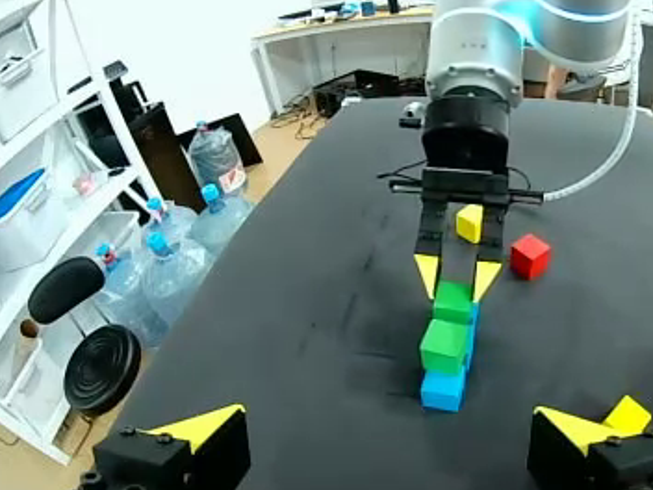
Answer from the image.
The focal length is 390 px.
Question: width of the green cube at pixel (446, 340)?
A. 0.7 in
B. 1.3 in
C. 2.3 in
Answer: B

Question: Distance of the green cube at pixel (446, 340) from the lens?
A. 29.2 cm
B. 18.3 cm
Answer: A

